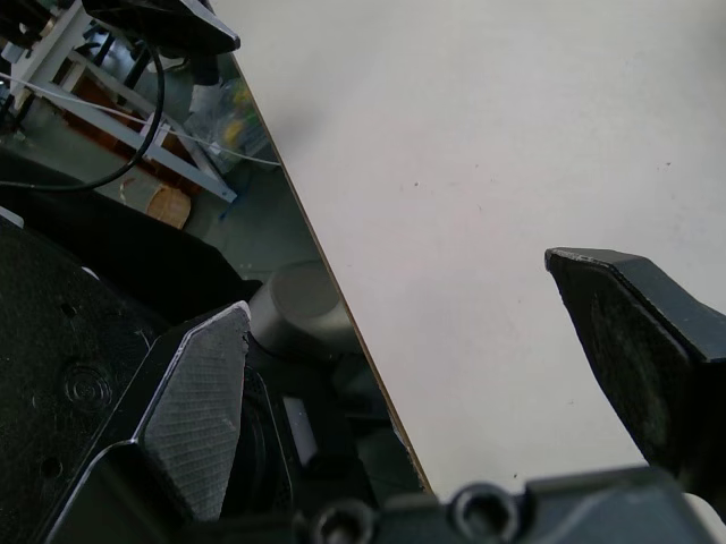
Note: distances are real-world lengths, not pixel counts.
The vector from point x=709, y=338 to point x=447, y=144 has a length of 21 cm.
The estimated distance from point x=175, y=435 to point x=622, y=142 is 21 cm.
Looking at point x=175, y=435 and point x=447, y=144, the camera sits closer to point x=175, y=435.
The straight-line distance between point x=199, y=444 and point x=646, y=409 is 7 cm.
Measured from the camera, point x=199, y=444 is 7 cm away.
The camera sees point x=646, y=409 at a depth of 7 cm.
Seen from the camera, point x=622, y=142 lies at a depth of 20 cm.
